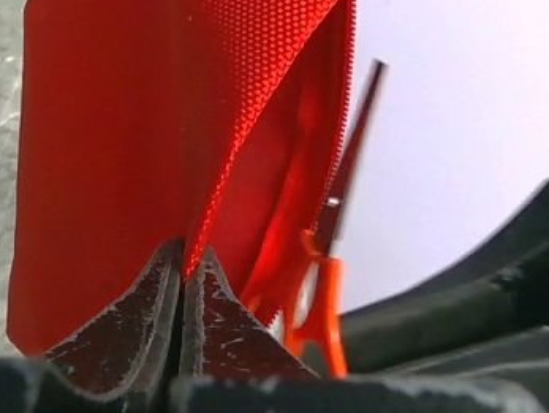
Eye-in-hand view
Q1. How much farther from the camera is pixel column 424, row 277 than pixel column 190, row 298? [inches] Leave out the unit.
A1. 27.3

Q2. Depth-wise, how much farther is pixel column 470, row 102 than pixel column 154, row 204? [inches] Leave out the unit.
A2. 26.2

Q3. Work out how far pixel column 416, row 73 is from the camera's viewpoint. [inches] Leave out the unit.
A3. 33.4

